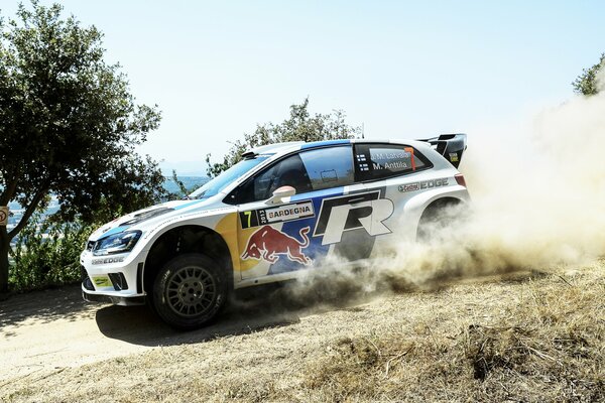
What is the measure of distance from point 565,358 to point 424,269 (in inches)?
121

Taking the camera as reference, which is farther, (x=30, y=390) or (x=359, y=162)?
(x=359, y=162)

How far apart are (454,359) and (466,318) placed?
119 cm

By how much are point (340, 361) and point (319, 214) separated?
96.7 inches

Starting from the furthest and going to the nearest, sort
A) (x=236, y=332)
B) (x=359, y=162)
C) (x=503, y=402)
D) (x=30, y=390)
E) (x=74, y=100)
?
(x=74, y=100), (x=359, y=162), (x=236, y=332), (x=30, y=390), (x=503, y=402)

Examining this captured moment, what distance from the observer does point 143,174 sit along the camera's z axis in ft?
34.5

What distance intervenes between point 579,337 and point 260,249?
3.29m

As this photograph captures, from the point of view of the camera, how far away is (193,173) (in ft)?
39.0

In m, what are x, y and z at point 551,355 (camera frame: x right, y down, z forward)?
(1.77, 1.10, 3.78)

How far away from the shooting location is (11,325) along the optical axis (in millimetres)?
6852

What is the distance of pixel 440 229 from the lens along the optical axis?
6895 millimetres

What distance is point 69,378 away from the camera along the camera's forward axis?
15.0 feet

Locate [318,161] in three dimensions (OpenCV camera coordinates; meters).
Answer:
(0.19, -0.49, 6.52)

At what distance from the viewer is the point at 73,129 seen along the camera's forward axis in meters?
8.89

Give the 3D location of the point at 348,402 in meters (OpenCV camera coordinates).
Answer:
(0.30, 1.33, 3.49)

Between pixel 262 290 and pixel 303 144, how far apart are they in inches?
80.1

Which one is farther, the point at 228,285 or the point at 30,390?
the point at 228,285

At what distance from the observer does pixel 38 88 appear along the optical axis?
8.86m

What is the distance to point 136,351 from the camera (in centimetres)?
532

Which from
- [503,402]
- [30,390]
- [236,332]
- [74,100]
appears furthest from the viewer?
[74,100]

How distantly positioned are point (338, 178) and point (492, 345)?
10.2 feet

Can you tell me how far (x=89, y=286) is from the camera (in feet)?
19.9
